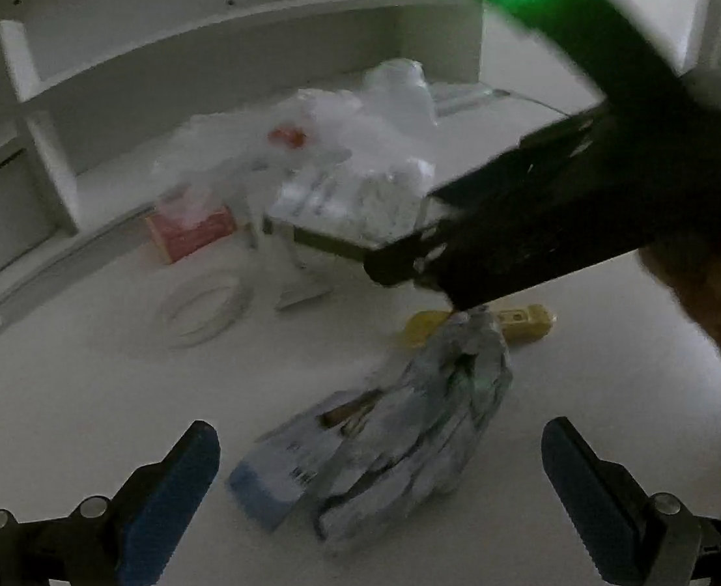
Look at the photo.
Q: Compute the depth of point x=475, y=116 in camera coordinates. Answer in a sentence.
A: In camera coordinates, point x=475, y=116 has a depth of 0.376 metres.
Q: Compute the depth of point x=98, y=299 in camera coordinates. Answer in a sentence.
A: In camera coordinates, point x=98, y=299 has a depth of 0.224 metres.
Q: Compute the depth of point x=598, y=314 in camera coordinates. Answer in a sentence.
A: In camera coordinates, point x=598, y=314 has a depth of 0.199 metres.
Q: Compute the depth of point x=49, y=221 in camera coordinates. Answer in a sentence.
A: In camera coordinates, point x=49, y=221 has a depth of 0.263 metres.
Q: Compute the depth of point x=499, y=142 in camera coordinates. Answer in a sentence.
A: In camera coordinates, point x=499, y=142 has a depth of 0.335 metres.
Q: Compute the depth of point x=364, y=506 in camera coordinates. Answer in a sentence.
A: In camera coordinates, point x=364, y=506 has a depth of 0.129 metres.
